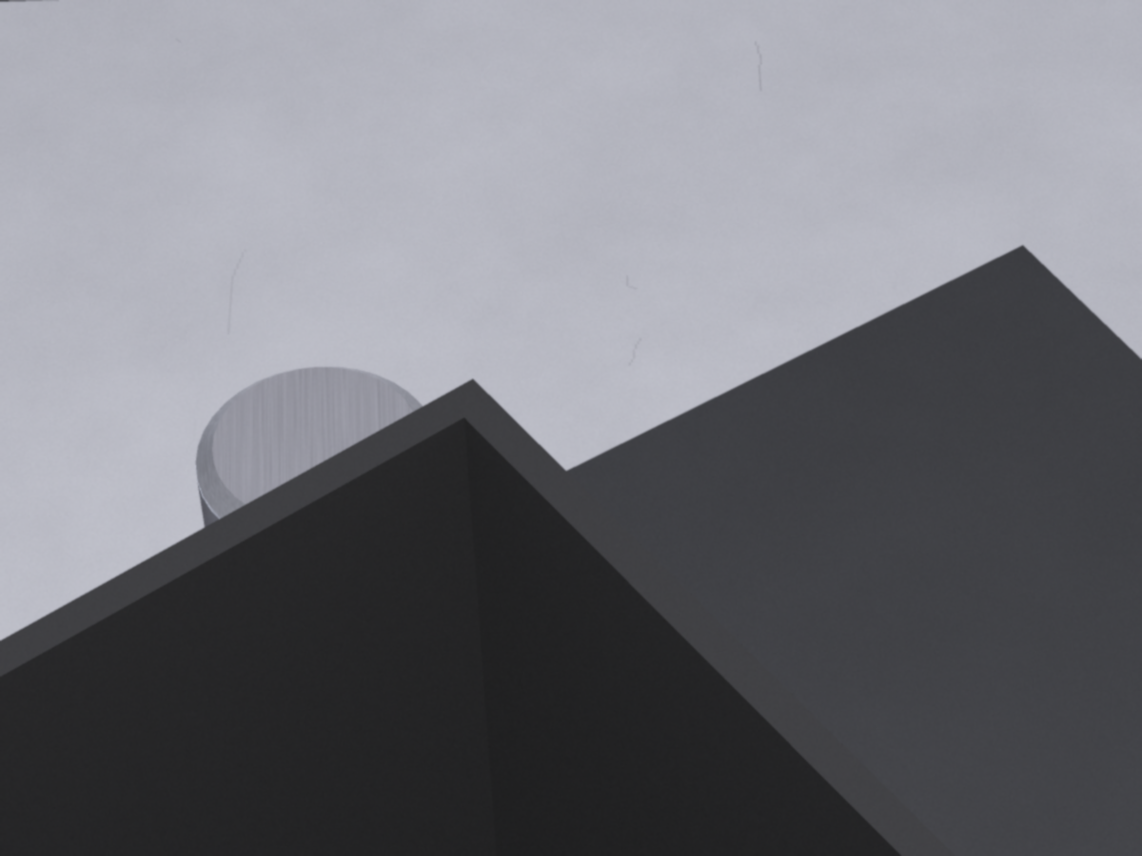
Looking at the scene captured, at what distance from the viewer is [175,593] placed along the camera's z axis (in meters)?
0.73

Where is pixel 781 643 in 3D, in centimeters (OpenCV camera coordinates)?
(5.0, 5.1, 87.5)

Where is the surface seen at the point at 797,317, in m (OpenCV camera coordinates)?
(0.062, -0.030, 1.004)

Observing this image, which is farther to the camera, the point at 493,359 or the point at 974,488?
the point at 493,359

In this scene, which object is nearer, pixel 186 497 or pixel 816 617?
pixel 816 617

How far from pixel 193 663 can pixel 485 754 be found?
0.11 meters

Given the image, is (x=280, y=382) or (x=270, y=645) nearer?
(x=270, y=645)

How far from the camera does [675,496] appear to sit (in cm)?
90.7

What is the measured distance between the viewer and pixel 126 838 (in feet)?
2.52

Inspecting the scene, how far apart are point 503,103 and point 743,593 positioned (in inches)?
9.12

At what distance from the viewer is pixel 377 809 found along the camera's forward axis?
82.1 cm

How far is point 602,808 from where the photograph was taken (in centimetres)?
79.1

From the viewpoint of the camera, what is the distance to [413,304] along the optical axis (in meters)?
1.01

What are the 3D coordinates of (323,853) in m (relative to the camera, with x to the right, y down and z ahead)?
(-0.055, 0.095, 0.818)

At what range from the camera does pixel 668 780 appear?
0.75 meters

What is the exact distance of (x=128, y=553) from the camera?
0.95m

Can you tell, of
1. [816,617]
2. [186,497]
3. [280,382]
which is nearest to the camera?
[280,382]

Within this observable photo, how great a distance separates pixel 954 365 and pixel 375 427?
19.5cm

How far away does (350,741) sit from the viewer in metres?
0.80

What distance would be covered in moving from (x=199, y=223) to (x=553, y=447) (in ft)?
0.44

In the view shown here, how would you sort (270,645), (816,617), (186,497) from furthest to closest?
(186,497) → (816,617) → (270,645)

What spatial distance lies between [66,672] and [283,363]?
28.4 centimetres

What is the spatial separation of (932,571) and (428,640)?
0.500ft
